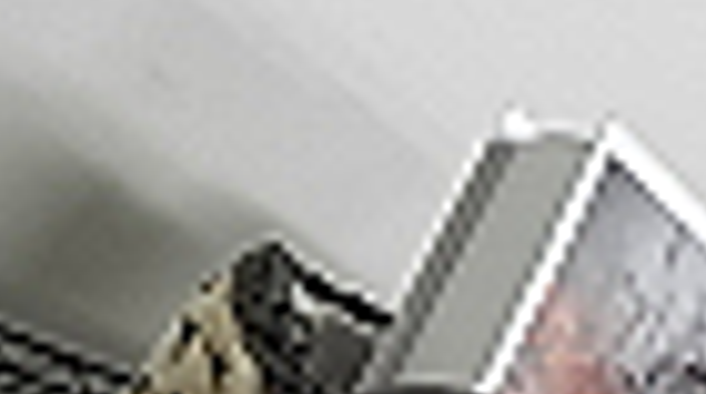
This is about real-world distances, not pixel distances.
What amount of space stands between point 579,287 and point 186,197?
0.944 ft

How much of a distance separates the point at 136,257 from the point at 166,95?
0.099 meters

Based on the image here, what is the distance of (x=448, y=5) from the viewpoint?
0.523 metres

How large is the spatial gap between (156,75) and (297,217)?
0.474 feet

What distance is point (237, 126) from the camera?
50.2 centimetres

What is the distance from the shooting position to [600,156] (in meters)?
0.272

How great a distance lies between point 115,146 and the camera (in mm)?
468

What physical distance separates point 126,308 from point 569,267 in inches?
12.65

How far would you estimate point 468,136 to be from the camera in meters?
0.588

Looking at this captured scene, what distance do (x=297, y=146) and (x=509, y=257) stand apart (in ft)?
0.906

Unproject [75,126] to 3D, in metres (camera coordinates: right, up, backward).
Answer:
(-0.142, 0.036, -0.449)

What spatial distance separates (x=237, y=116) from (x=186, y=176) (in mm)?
44

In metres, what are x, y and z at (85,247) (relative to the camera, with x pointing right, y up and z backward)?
(-0.148, -0.028, -0.488)

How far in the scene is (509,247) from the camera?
27.2 cm

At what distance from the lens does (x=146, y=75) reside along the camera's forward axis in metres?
0.455

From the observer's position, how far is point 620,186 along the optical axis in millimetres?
276

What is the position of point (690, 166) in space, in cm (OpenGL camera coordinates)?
(24.8, 2.3, -69.8)

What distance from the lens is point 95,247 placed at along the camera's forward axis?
1.609 ft
